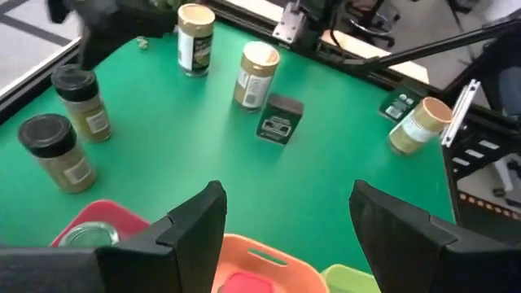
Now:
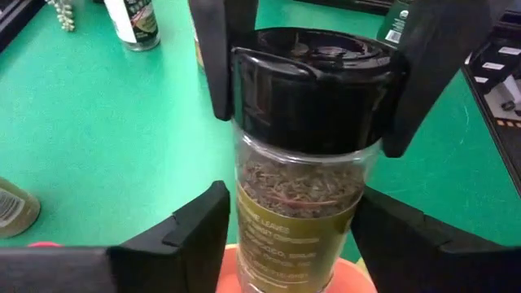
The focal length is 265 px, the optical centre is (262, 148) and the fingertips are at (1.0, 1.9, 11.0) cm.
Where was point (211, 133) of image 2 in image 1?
[225, 144]
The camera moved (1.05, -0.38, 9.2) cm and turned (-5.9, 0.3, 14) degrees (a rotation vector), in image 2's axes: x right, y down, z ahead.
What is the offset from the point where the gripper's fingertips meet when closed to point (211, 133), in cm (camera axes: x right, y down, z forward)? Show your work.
Same point in image 1: (225, 144)
Lens distortion: small
Without the rotation = (225, 144) rotated by (5.9, -0.3, -14) degrees = (220, 126)
Parallax in x = 220 - 211 = 9 px, too small to triangulate
Estimated depth ≈ 33.9 cm
Right of the camera = (x - centre x) * depth / focal length = (211 - 262) * 33.9 / 265 = -6.5 cm
Down from the camera = (y - centre y) * depth / focal length = (133 - 148) * 33.9 / 265 = -1.9 cm
From the fingertips = (right, down, depth) - fingertips = (-6.5, -1.9, 33.9) - (1.0, 1.9, 11.0) = (-7.5, -3.8, 22.9) cm
Would closing now pinch that exact spot? no
